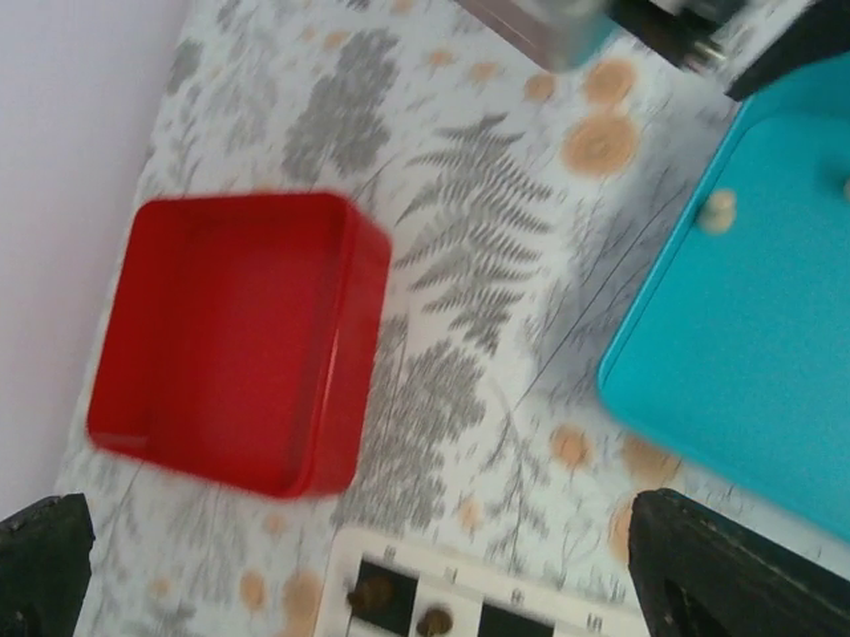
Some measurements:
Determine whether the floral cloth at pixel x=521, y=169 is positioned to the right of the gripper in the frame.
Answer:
yes
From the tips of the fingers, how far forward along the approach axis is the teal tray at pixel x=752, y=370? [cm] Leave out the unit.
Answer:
16.8
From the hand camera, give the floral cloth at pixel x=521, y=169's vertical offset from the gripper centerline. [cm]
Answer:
0.5 up
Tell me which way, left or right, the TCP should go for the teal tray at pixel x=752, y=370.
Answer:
right
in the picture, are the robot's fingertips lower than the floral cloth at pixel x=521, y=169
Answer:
yes
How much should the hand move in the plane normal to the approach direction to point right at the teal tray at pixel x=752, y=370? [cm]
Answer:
19.1 right / 6.8 down
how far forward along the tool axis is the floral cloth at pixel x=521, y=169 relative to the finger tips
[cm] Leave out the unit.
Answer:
28.8
